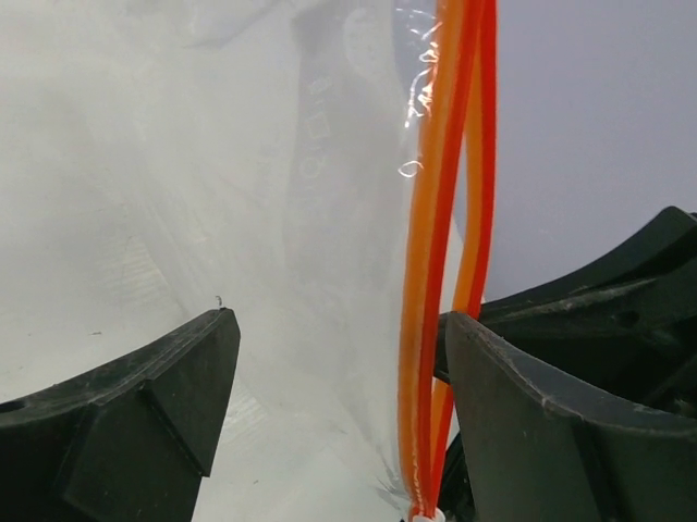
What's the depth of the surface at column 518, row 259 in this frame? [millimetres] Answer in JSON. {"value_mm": 749}
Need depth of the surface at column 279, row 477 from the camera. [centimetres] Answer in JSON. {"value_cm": 39.0}
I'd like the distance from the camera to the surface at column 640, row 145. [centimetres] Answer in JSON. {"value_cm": 62.6}
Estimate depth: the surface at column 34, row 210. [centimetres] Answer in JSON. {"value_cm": 30.4}
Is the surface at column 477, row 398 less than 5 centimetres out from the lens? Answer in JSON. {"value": false}
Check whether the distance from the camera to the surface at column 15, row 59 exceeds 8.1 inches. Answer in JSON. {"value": true}
